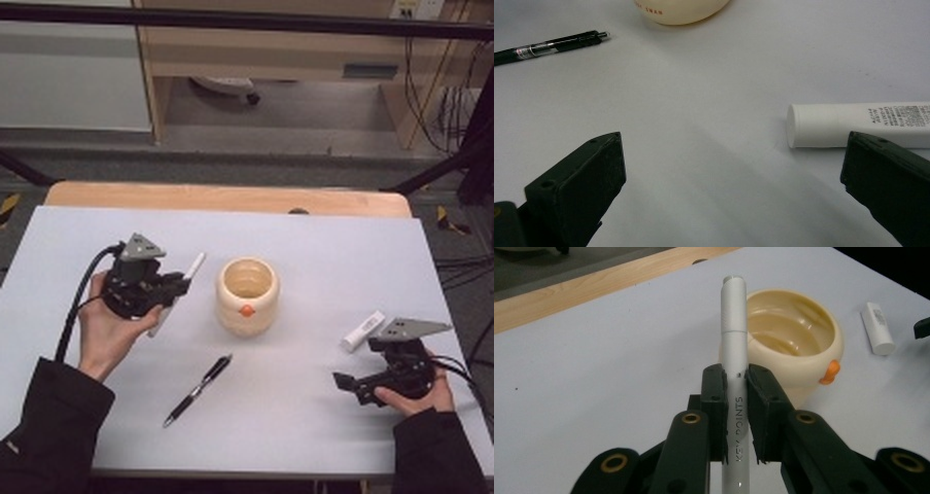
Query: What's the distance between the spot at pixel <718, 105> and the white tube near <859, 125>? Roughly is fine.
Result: Around 83 mm.
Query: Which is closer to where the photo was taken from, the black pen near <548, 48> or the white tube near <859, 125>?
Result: That's the white tube.
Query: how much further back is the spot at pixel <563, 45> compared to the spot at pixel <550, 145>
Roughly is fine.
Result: The spot at pixel <563, 45> sits 51 mm further back.
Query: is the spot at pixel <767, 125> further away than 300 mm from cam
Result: No
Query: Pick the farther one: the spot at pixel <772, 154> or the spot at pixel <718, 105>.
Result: The spot at pixel <718, 105> sits farther back.
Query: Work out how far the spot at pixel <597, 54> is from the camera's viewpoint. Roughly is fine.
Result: 209 mm, roughly.
